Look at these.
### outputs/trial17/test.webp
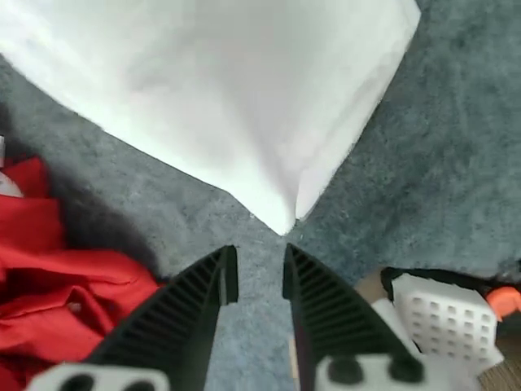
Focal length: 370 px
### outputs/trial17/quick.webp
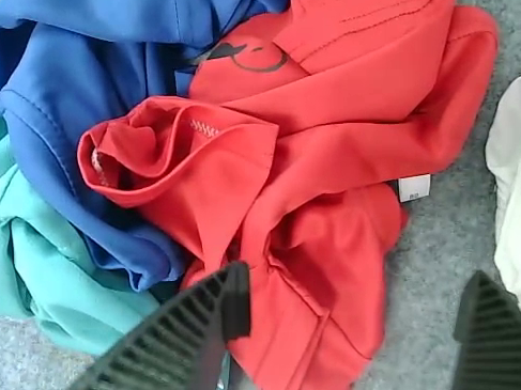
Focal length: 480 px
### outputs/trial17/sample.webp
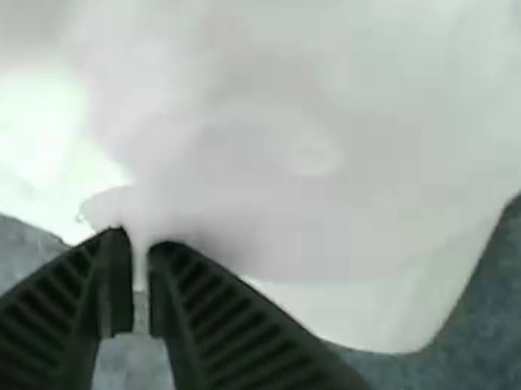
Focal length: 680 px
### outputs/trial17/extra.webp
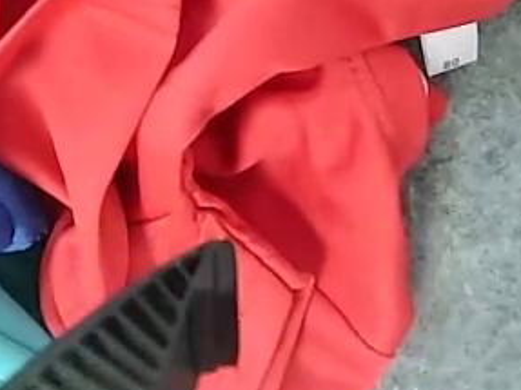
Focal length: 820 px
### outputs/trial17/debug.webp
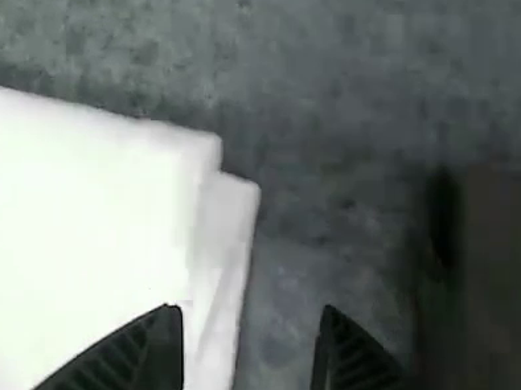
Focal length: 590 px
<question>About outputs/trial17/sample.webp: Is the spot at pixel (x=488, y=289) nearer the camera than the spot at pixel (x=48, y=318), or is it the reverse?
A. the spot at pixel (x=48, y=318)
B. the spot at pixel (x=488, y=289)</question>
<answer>A. the spot at pixel (x=48, y=318)</answer>
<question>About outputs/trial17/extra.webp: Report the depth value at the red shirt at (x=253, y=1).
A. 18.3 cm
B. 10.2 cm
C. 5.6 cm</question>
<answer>A. 18.3 cm</answer>
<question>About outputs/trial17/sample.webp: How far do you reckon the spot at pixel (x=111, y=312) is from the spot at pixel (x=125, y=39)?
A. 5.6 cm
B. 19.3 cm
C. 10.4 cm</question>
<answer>A. 5.6 cm</answer>
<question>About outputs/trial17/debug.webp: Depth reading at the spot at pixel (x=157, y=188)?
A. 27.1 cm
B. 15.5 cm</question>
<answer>B. 15.5 cm</answer>
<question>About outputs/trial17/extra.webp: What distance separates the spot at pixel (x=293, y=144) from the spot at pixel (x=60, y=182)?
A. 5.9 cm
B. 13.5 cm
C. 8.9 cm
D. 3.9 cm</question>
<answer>A. 5.9 cm</answer>
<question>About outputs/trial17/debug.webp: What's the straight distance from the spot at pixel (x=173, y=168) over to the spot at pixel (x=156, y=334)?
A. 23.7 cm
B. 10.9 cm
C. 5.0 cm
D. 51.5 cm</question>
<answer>C. 5.0 cm</answer>
